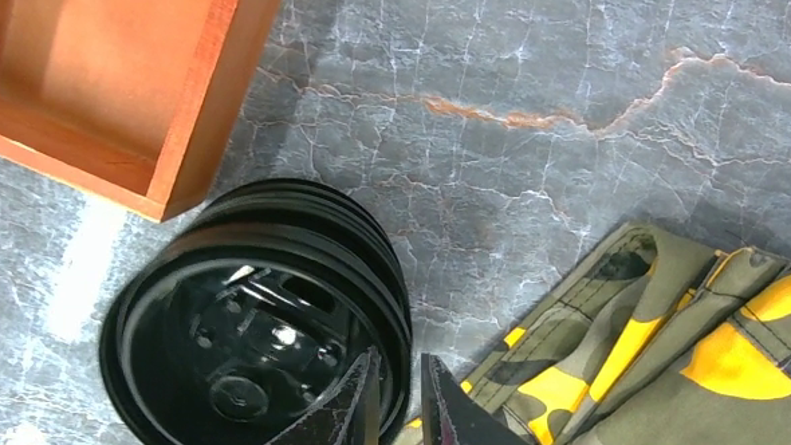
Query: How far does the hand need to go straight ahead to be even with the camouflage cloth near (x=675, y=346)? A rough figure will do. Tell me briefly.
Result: About 4 centimetres.
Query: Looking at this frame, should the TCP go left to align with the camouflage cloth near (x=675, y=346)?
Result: no
